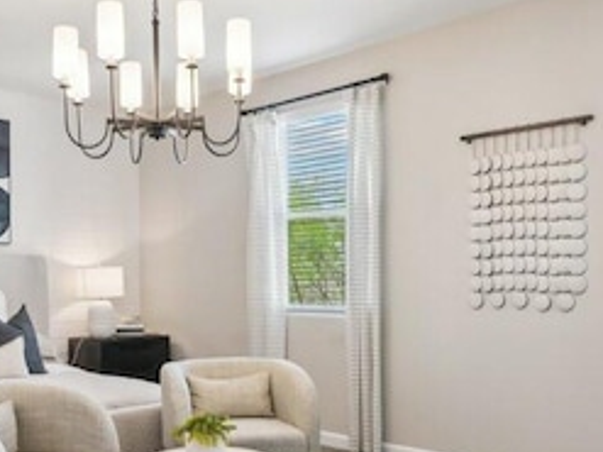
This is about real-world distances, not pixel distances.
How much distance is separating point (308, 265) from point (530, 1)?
219cm

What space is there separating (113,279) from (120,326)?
39cm

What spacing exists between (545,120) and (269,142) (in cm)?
204

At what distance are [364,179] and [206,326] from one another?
1.89 m

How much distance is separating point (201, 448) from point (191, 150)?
3.62 meters

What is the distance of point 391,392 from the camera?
16.2 ft

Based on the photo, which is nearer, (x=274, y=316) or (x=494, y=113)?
(x=494, y=113)

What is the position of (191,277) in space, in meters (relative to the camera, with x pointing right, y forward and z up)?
(-0.89, 6.25, -0.42)

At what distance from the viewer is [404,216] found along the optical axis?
494 centimetres

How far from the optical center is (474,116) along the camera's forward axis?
4623 mm

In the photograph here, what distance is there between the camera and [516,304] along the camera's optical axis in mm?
4387

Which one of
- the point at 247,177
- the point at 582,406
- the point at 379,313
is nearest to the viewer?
the point at 582,406

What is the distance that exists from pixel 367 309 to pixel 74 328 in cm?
254

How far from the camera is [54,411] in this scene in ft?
10.4

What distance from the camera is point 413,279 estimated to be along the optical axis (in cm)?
487

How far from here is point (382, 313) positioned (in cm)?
498

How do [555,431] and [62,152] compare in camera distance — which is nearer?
[555,431]

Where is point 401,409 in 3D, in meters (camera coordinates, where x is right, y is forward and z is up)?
(0.61, 4.88, -1.15)

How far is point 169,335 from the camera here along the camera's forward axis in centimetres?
637

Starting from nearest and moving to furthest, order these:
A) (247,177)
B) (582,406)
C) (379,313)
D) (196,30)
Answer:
(196,30) < (582,406) < (379,313) < (247,177)

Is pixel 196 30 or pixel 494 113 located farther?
pixel 494 113

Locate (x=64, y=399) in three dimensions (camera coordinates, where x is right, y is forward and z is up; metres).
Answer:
(-0.99, 3.16, -0.72)

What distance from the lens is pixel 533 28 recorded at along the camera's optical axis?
4407 millimetres
